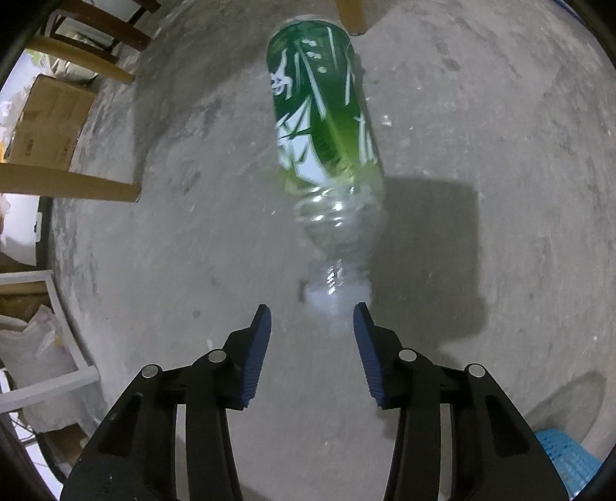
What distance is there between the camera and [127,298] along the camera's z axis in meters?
0.272

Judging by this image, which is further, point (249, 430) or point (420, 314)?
point (249, 430)

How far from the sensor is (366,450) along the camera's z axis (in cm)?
17.6

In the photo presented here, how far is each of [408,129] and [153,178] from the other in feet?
0.983

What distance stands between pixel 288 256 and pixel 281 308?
46 mm

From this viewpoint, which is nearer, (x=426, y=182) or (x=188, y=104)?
(x=426, y=182)

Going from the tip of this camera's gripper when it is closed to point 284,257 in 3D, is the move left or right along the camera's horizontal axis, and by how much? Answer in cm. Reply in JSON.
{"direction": "left", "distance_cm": 2.6}

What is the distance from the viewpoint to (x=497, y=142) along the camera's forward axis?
0.460 ft

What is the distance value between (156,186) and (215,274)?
0.496 feet

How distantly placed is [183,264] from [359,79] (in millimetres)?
260

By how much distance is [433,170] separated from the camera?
0.525ft

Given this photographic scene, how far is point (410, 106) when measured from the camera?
162mm

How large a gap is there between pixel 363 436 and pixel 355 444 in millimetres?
15

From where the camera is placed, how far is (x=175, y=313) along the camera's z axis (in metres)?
0.237

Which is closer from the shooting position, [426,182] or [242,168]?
[426,182]

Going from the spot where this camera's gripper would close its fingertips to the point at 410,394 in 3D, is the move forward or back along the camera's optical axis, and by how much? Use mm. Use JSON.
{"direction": "back", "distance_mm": 70}

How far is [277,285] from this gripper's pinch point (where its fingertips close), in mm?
77

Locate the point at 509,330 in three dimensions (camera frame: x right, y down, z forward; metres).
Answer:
(0.166, 0.065, 0.141)

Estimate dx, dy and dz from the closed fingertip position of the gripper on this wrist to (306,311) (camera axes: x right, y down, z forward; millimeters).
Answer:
(-7, 11, 62)

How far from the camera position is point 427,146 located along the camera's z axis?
160 millimetres

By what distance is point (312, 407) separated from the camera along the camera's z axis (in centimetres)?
19.2

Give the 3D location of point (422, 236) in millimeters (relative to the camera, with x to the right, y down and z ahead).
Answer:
(80, -13, 162)

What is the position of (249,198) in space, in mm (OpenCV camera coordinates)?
(-58, -50, 205)

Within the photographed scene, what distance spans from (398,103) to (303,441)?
34.4 cm

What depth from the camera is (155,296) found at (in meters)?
0.248
